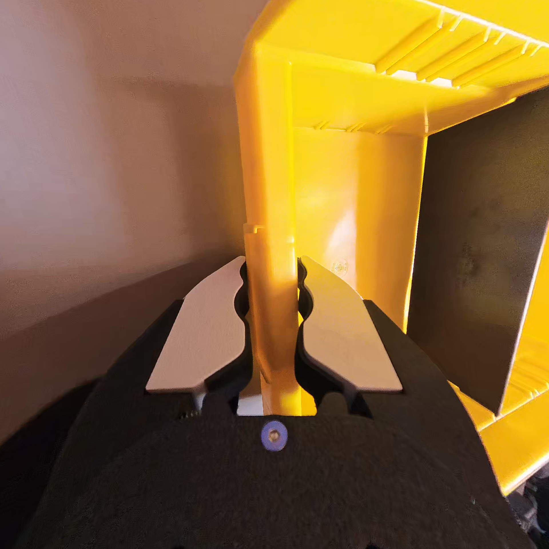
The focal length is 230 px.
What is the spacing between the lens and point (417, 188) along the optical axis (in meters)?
0.181

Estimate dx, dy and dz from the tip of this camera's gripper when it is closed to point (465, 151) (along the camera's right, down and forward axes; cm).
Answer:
(12.7, -7.4, 0.9)

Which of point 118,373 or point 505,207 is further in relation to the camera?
point 505,207

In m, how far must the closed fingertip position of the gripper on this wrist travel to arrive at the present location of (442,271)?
0.133

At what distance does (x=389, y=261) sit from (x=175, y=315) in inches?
6.60

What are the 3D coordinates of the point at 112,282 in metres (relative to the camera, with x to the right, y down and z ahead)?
(-0.086, 0.004, 0.122)

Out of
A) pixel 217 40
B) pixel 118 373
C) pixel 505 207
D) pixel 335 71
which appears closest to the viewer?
pixel 118 373

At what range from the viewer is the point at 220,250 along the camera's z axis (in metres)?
0.140

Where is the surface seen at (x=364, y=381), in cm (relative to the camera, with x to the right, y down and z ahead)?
(2.5, 3.0, 6.4)

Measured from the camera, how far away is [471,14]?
76 mm

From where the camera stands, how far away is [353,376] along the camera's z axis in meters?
0.065

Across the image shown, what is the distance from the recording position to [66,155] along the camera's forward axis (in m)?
0.104

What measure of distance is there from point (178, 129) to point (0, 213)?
86mm

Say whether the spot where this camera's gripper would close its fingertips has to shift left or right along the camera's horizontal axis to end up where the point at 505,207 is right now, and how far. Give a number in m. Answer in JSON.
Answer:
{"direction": "right", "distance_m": 0.140}

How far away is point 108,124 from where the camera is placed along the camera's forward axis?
0.350ft

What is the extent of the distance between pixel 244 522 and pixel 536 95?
21.5 cm

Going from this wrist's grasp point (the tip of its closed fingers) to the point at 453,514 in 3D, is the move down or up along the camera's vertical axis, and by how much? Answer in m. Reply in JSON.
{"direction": "down", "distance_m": 0.050}

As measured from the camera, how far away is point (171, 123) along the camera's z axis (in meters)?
0.116

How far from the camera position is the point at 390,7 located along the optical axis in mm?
70

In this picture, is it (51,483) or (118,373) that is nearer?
(51,483)

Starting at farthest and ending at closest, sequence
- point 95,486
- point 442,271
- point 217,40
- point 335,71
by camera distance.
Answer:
1. point 442,271
2. point 217,40
3. point 335,71
4. point 95,486

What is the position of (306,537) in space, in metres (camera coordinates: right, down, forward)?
(0.005, 0.043, 0.038)

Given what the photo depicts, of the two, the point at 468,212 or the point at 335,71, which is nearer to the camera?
the point at 335,71

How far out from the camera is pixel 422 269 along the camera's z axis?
19.2cm

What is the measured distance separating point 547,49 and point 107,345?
0.815 feet

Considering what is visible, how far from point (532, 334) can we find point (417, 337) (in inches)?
5.27

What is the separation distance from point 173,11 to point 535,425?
0.311m
